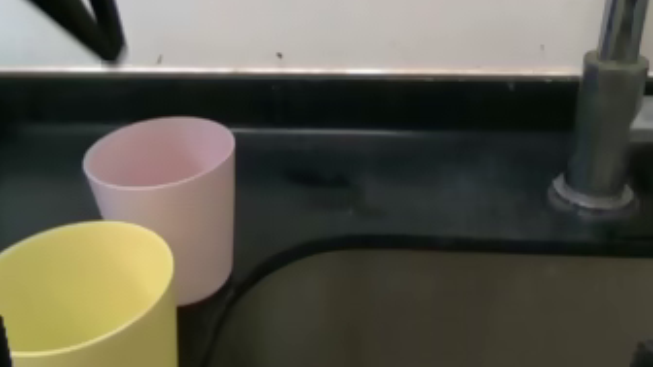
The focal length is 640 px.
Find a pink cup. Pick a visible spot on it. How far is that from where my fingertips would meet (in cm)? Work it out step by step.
Where the fingertips would meet: pixel (322, 326), depth ≈ 9.8 cm
Pink cup: pixel (166, 197), depth ≈ 30.5 cm
Ahead = object depth - fingertip depth = 30.5 - 9.8 = 20.7 cm
Right of the fingertips ≈ -7.4 cm
Down from the fingertips ≈ 0.0 cm
Total distance = sqrt(ahead^2 + right^2 + down^2) = sqrt(20.7^2 + (-7.4)^2 + 0.0^2) = 22.0 cm
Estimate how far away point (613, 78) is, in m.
0.395
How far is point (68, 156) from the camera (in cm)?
49.1
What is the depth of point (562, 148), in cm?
49.4
